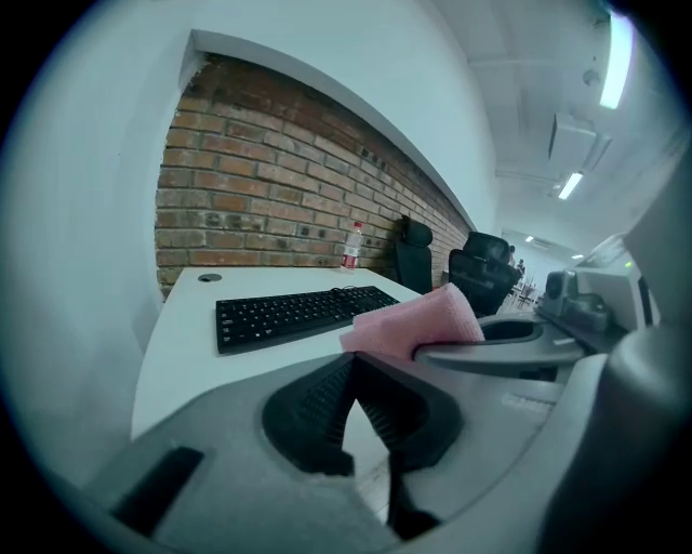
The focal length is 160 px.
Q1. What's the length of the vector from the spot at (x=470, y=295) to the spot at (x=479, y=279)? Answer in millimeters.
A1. ~153 millimetres.

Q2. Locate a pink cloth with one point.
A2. (x=416, y=319)

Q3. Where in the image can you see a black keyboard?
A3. (x=298, y=315)

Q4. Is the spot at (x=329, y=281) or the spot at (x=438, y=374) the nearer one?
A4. The spot at (x=438, y=374).

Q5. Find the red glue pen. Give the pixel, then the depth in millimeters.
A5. I can't see the red glue pen here.

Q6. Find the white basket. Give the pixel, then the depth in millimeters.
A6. No white basket in view, so I can't say.

